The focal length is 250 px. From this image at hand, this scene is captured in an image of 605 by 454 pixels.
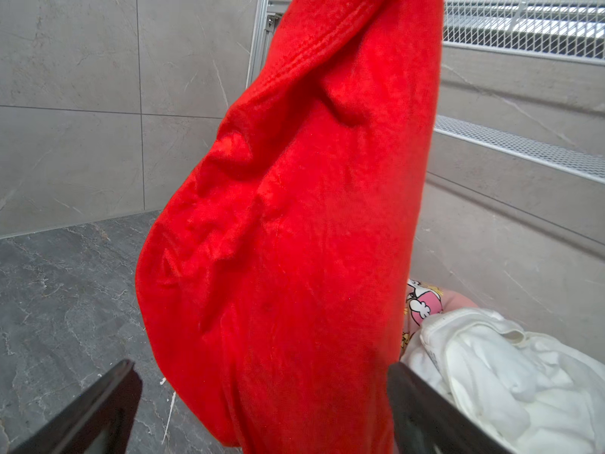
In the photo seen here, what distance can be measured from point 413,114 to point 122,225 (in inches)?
20.88

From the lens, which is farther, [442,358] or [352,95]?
[442,358]

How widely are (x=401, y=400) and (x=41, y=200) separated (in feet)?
2.118

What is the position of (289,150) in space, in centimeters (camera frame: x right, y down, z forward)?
(-0.7, -3.4, 12.1)

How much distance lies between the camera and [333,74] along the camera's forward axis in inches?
4.28

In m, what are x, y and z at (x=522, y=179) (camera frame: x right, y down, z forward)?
(0.282, -0.059, 0.379)

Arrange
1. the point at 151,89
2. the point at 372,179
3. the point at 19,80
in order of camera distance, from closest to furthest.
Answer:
1. the point at 372,179
2. the point at 19,80
3. the point at 151,89

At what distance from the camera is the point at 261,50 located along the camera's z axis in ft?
1.990

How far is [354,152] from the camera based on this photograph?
10.9cm

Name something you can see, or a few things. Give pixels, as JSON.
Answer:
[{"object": "wire basket", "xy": [544, 24]}]

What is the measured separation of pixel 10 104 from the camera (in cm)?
34.5

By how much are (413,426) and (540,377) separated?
0.272 metres

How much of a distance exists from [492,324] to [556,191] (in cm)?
18.8

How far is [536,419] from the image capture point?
0.251m

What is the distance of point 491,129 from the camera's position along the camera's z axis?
39.1 cm

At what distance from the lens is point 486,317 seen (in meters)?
0.302

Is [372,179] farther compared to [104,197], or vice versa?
[104,197]

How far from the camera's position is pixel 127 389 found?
0.078 meters
